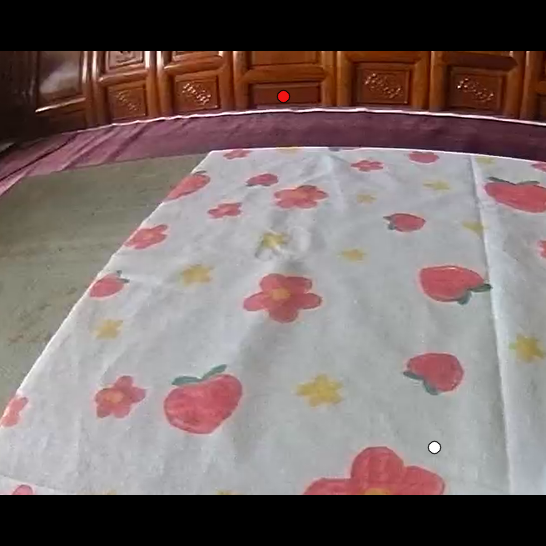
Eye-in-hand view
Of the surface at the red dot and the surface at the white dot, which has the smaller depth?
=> the surface at the white dot
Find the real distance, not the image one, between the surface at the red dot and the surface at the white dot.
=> around 1.149 metres
